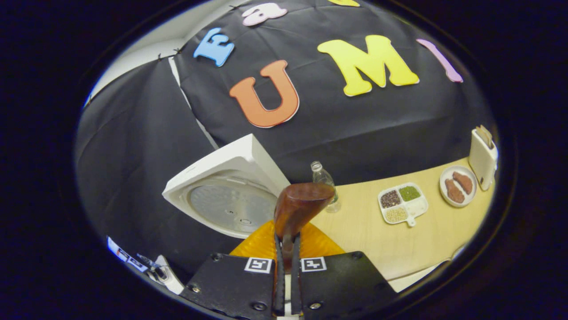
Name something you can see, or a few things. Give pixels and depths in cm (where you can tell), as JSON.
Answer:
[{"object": "lid", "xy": [230, 195]}, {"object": "white chopstick holder", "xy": [483, 155]}, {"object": "wooden table", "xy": [399, 249]}, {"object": "plate", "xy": [457, 184]}, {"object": "spoon", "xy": [301, 204], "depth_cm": 7.1}, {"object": "clear bottle", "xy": [324, 180]}]

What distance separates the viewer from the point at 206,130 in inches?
26.38

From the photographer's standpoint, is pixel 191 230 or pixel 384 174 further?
pixel 191 230

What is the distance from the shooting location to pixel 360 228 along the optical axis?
0.361m

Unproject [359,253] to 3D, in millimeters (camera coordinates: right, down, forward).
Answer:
(46, 64, 62)

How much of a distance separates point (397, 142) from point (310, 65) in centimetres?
51.7

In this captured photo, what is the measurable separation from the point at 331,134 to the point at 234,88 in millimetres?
507

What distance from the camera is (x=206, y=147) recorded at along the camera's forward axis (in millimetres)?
683

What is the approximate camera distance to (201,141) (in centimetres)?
66.5

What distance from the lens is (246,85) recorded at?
0.542m

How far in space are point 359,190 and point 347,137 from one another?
0.827 feet

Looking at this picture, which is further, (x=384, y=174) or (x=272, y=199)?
(x=384, y=174)

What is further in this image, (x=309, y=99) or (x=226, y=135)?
(x=226, y=135)

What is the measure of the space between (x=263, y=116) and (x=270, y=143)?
15.7cm

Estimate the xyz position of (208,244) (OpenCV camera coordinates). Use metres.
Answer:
(-0.562, 0.679, 0.773)

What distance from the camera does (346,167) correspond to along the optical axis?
61.2 centimetres

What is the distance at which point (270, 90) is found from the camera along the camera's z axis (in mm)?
547

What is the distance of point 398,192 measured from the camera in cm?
37.9
